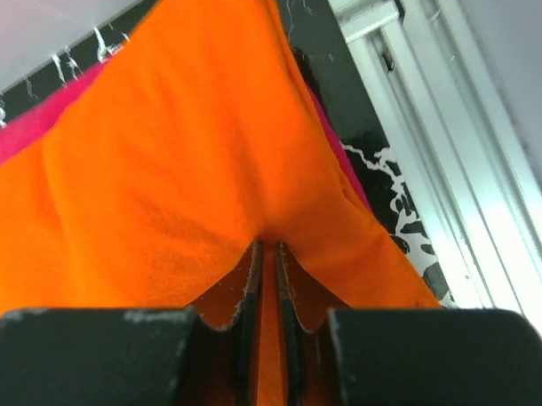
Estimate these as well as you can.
The distance between the camera and the pink shirt at <27, 125> comes out to 19.3 cm.
Looking through the camera, the orange shirt at <162, 147> is about 14.0 cm away.
distance from the orange shirt at <162, 147> to the pink shirt at <27, 125> is roughly 10.9 cm
Checking pixel <501, 288> against pixel <179, 102>, the one with less depth is pixel <179, 102>.
The distance between the camera and pixel <163, 131> comes out to 13.8 cm.
The distance from pixel <63, 378> to pixel <501, 288> is 19.5 cm.
Seen from the camera, pixel <243, 155> lies at a depth of 13.4 cm.
